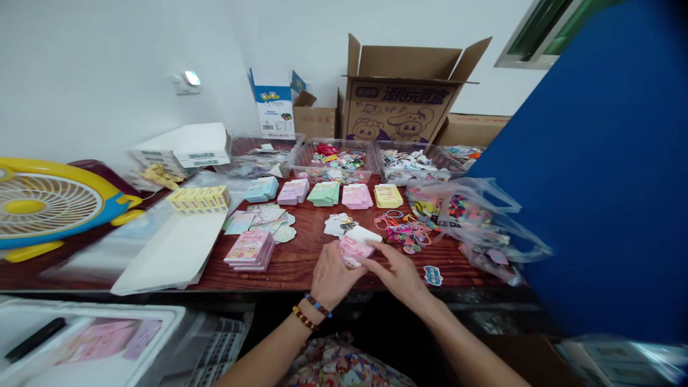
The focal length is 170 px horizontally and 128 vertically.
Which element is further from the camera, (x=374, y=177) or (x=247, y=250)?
(x=374, y=177)

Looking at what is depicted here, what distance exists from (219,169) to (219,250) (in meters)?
0.467

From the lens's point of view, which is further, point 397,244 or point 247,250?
point 397,244

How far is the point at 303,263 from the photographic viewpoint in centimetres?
41.3

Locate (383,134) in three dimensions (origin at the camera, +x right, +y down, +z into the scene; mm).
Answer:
(270, -469, 1017)

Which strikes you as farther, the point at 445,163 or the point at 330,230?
the point at 445,163

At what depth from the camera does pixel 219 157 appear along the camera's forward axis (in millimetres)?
547

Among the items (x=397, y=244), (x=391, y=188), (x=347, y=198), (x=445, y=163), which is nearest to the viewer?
(x=397, y=244)

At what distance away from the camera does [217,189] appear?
52.1cm

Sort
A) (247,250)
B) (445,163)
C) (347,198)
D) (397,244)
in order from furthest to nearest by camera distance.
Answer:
(445,163) > (347,198) > (397,244) > (247,250)

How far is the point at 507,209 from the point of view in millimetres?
436

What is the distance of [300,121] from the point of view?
1.049 meters

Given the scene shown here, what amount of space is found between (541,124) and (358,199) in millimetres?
552

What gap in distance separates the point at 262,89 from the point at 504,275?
145.3cm

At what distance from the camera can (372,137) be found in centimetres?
104.3

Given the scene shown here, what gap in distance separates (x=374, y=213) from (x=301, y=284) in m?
0.347

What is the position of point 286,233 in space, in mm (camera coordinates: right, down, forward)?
(-150, 154, 485)

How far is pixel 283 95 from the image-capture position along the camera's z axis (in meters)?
0.987

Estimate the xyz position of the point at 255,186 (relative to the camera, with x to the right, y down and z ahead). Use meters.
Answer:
(-0.310, -0.030, 0.623)

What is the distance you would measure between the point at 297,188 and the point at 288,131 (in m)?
0.726

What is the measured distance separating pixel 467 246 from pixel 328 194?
1.485ft

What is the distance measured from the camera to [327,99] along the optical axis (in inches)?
49.01

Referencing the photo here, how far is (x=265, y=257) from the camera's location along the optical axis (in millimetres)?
392
